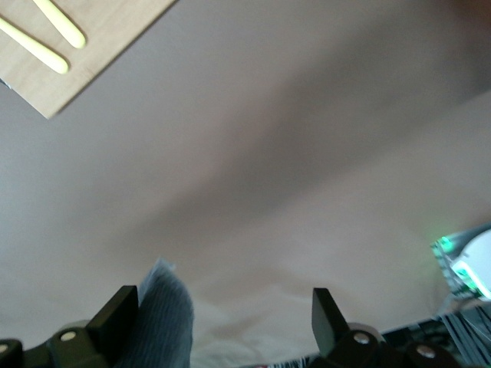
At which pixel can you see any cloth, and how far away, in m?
166,326, 0.143 m
